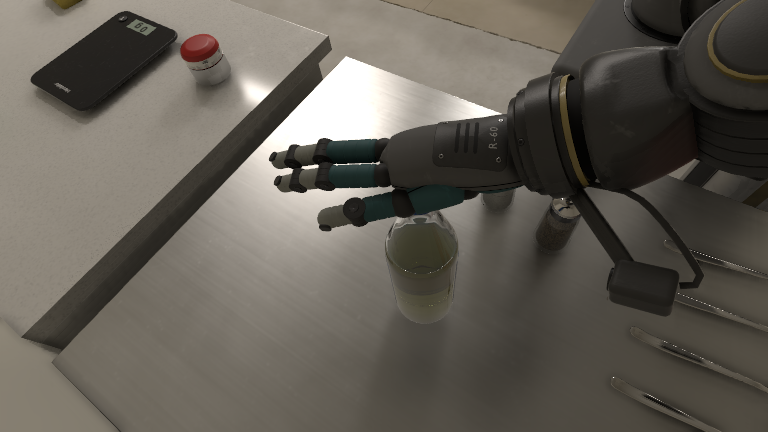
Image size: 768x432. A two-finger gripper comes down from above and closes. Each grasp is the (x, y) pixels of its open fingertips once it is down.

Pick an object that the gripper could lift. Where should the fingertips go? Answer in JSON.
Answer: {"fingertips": [[182, 71], [229, 50]]}

